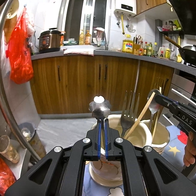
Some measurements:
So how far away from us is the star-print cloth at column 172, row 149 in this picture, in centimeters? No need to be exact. That's 20 cm.
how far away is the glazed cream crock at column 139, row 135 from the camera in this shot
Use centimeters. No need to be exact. I'd estimate 12 cm.
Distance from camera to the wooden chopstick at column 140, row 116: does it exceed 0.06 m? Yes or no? Yes
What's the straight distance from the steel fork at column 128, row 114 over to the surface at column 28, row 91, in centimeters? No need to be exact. Looks like 102 cm.
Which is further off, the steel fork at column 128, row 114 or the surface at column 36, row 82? The surface at column 36, row 82 sits farther back.
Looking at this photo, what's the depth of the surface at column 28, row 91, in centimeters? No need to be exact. Close to 78 cm.
